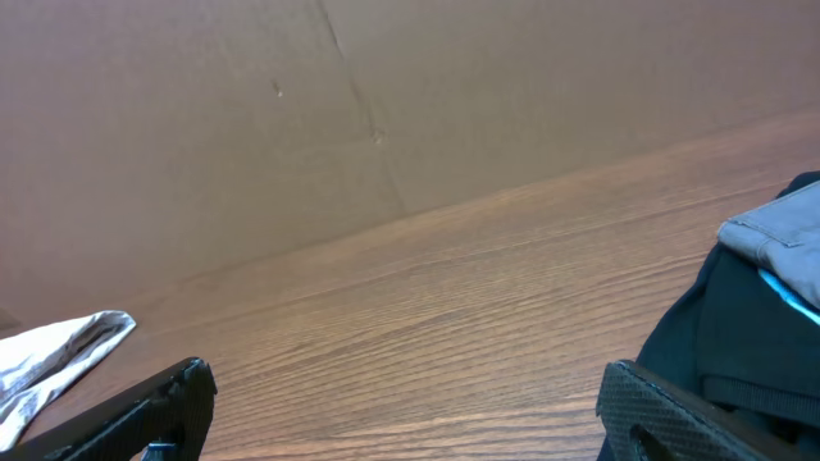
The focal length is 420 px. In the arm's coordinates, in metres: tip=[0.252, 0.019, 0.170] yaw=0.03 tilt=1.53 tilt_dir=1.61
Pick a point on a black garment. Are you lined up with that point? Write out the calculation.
Black garment: pixel (730, 346)
Where the gripper would land, going straight down: below the picture
Error right in the picture ≈ 0.151 m
Error up in the picture ≈ 0.122 m
Picture right, in the arm's axes = (cos(yaw), sin(yaw)) = (cos(0.03), sin(0.03)) = (1.000, 0.030)
Picture up, in the arm's axes = (-sin(yaw), cos(yaw)) = (-0.030, 1.000)
Move = error right × picture right + error up × picture up = 0.151 × (1.000, 0.030) + 0.122 × (-0.030, 1.000) = (0.147, 0.127) m
New position = tip + move = (0.252, 0.019) + (0.147, 0.127) = (0.399, 0.146) m
Length of the move = √(0.147² + 0.127²) = 0.194 m
Lined up (within 0.02 m)? 0.194 ≥ 0.02, so no
